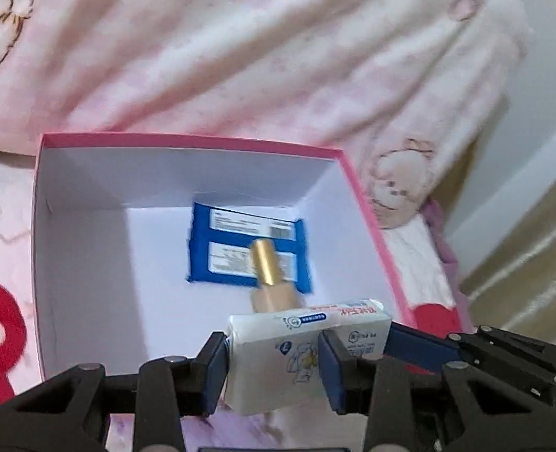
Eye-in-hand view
[request] distance camera the surface at <447, 390>
I need it in cm. Reply in plain English.
[reply] Approximately 8.2 cm.
[request] the depth at the surface at <393, 116>? I need it in cm. Reply in plain English.
[reply] I'd say 40.3 cm.
[request] Pick the farther one: the surface at <405, 411> or the surface at <338, 58>. Reply in plain English.
[reply] My answer is the surface at <338, 58>.
[request] If I'm looking through this camera, how far away is the surface at <241, 126>? I need it in cm. Reply in plain English.
[reply] The surface at <241, 126> sits about 37.1 cm away.
[request] Measure the straight-line distance from the surface at <447, 390> to the surface at <241, 126>. I need it in cm. Reply in plain English.
[reply] roughly 32.8 cm
